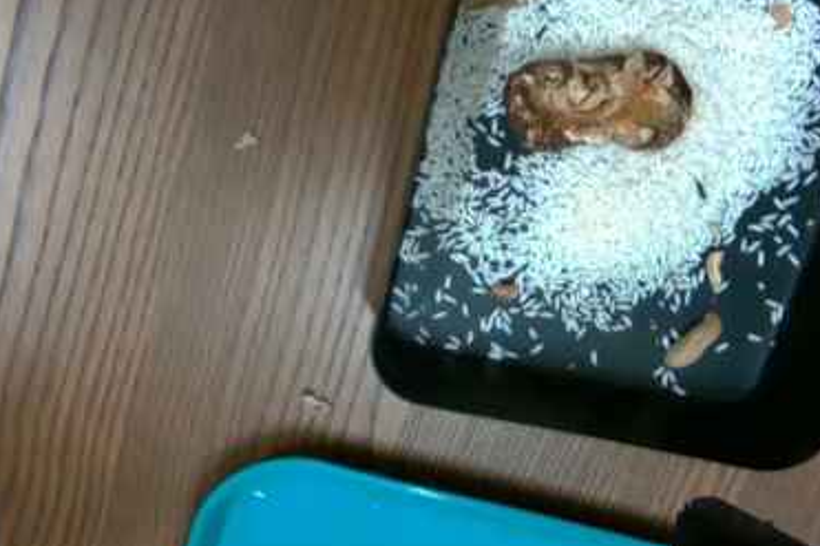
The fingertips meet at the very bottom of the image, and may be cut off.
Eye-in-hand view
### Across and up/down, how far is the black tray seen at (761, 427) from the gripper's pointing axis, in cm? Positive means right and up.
+18.3, -12.2

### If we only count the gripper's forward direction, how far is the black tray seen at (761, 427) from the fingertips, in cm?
17.5

